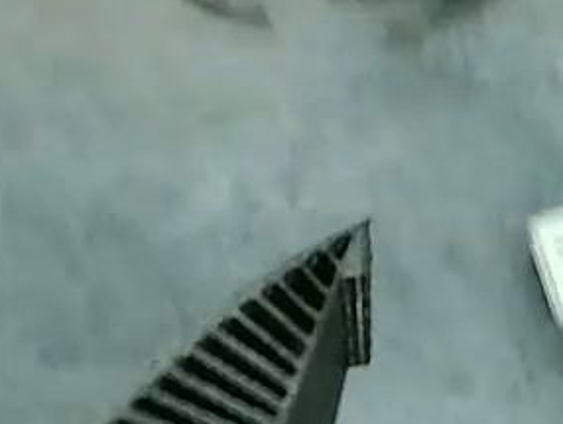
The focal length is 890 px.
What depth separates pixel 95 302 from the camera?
31.2 cm

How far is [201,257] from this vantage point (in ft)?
0.995

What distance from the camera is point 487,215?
273 millimetres

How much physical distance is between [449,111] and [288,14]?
0.248ft

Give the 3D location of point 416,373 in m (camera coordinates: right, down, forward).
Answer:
(0.040, 0.047, 0.264)

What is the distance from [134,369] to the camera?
29.8 cm

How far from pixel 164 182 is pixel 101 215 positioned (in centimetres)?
2.5

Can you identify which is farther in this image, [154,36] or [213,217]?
[154,36]

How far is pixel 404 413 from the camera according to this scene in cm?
26.2

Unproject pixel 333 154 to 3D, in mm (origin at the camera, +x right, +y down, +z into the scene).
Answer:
(17, -19, 299)

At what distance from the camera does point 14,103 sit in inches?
13.96

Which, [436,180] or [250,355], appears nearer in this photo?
[250,355]

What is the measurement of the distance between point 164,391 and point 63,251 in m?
0.230

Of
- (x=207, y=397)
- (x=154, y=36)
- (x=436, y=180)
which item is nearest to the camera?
(x=207, y=397)

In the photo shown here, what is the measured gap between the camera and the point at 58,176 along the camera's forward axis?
1.100 feet

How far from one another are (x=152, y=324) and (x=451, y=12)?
5.69 inches

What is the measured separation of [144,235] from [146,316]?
2.8 cm

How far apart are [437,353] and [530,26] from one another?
4.48 inches

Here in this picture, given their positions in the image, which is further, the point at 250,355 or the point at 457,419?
the point at 457,419

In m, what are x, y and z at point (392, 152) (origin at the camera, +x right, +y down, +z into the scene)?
(0.036, -0.019, 0.291)

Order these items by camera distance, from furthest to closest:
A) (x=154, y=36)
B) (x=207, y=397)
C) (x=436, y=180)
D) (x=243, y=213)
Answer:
1. (x=154, y=36)
2. (x=243, y=213)
3. (x=436, y=180)
4. (x=207, y=397)

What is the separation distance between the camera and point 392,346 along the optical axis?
0.269 m

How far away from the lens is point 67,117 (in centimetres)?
34.3
